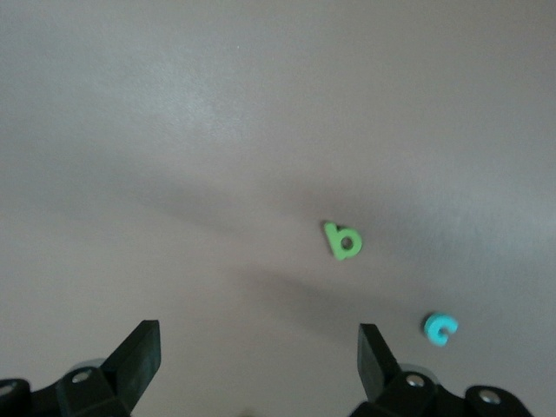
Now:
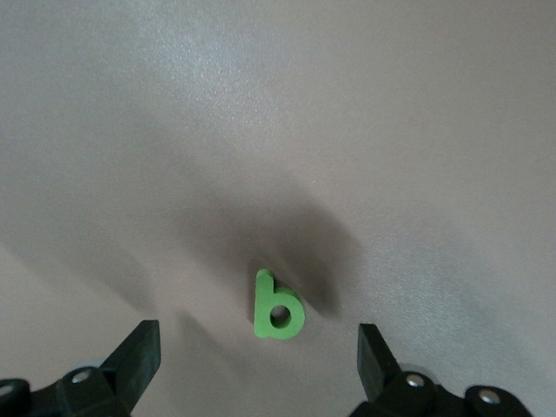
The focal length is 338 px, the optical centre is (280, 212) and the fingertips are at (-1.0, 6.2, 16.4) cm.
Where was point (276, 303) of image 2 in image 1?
[342, 236]
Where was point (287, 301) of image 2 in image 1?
[349, 234]
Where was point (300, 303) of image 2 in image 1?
[357, 233]
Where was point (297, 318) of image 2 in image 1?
[357, 242]
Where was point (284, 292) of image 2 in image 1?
[345, 230]
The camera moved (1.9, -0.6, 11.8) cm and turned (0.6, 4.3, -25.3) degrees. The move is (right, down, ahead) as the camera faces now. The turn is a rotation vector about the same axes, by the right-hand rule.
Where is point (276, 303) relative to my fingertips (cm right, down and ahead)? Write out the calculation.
Same point in image 1: (342, 236)
Lens distortion: small
Without the rotation = (342, 236) rotated by (-0.6, -4.3, 25.3) degrees = (300, 258)
Parallax in y = 258 - 303 = -45 px
Pixels from centre = 258 - 212 = 46 px
Depth = (focal length × move down - pixels from centre × move ahead) / parallax = (338 × (-0.6) - 46 × 11.8) / (-45) = (-202.8 - 542.8) / (-45) = -745.6 / (-45) = 16.6 cm
Right of the camera = (x - centre x) × depth / focal length = (276 - 280) × 16.6 / 338 = -0.2 cm
Down from the camera = (y - centre y) × depth / focal length = (303 - 212) × 16.6 / 338 = 4.5 cm
From the fingertips = (right, down, depth) - fingertips = (-0.2, 4.5, 16.6) - (-1.0, 6.2, 16.4) = (0.8, -1.7, 0.2) cm
Between the fingers? maybe
